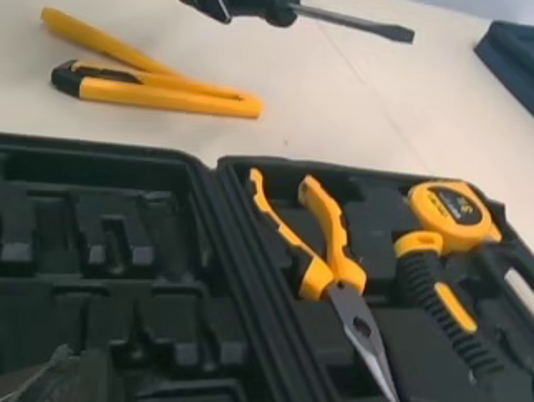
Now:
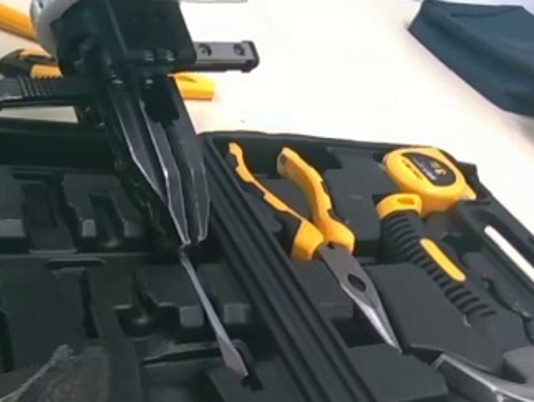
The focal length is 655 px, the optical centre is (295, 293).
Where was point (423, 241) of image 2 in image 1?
[437, 285]
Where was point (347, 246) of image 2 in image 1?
[357, 286]
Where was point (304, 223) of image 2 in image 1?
[315, 259]
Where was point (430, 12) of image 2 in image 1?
[497, 34]
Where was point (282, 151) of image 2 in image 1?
[304, 180]
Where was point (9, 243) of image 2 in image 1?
[15, 267]
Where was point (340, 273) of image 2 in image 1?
[346, 315]
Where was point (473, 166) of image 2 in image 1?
[502, 206]
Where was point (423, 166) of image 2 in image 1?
[449, 203]
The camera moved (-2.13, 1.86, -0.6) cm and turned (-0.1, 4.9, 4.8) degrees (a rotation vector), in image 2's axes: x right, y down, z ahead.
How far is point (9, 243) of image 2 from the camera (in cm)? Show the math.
In image 1: (15, 267)
Lens distortion: small
With the camera's turn undone = (15, 267) rotated by (0.1, -4.9, -4.8) degrees = (-55, 292)
Shift in x = -55 - 9 = -64 px
Pixels from centre = -55 - 295 = -350 px
Depth = (focal length * move right - pixels from centre * move ahead) / shift = (655 * (-2.13) - (-350) * (-0.6)) / (-64) = (-1395.15 - 210) / (-64) = -1605.15 / (-64) = 25.1 cm
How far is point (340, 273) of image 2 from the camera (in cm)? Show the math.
In image 1: (346, 315)
Lens distortion: small
With the camera's turn undone = (346, 315) rotated by (0.1, -4.9, -4.8) degrees = (292, 312)
Shift in x = 292 - 340 = -48 px
Pixels from centre = 292 - 295 = -3 px
Depth = (focal length * move right - pixels from centre * move ahead) / shift = (655 * (-2.13) - (-3) * (-0.6)) / (-48) = (-1395.15 - 1.8) / (-48) = -1396.95 / (-48) = 29.1 cm
